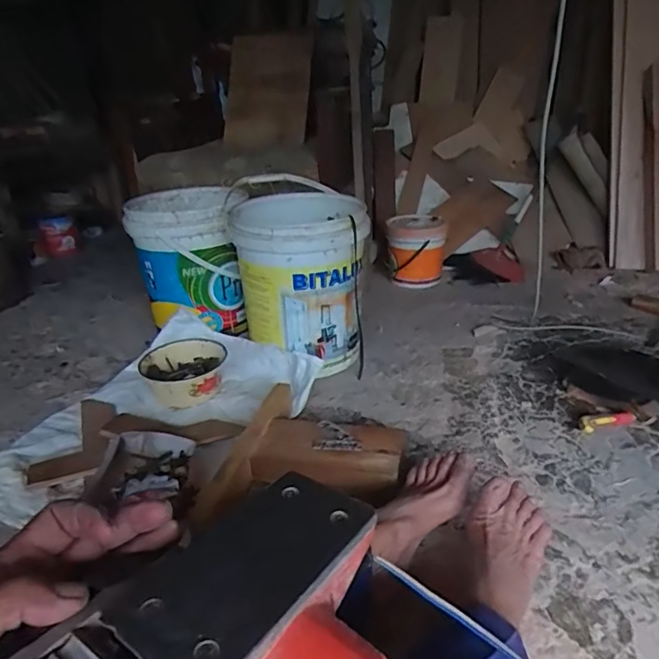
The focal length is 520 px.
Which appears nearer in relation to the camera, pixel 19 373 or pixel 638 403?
pixel 638 403

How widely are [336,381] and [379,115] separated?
1.39m

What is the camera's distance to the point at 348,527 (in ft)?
1.07

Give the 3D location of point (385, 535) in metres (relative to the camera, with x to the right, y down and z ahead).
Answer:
(0.070, 0.256, 0.639)

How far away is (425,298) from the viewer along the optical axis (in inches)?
62.43

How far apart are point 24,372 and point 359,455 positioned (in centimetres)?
86.7

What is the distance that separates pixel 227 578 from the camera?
0.28 metres

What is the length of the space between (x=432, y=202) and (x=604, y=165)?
23.69 inches

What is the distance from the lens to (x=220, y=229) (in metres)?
1.17

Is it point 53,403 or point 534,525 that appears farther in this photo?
point 53,403

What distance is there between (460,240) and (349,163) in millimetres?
657

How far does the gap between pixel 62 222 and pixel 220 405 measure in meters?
1.32

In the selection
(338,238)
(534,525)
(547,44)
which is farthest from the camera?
(547,44)

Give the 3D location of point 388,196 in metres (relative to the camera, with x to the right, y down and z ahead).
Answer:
(0.230, -0.516, 1.998)

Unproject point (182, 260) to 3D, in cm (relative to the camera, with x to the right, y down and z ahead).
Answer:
(-33.5, -15.7, 117.2)

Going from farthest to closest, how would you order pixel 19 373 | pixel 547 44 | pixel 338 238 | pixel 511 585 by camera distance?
1. pixel 547 44
2. pixel 19 373
3. pixel 338 238
4. pixel 511 585

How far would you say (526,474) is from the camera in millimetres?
886

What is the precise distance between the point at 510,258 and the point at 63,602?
1.72 m

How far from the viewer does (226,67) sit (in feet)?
6.46

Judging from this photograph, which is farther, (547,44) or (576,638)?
(547,44)

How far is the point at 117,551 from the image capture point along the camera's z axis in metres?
0.32

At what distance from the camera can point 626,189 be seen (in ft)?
5.72

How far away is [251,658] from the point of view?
0.805 feet
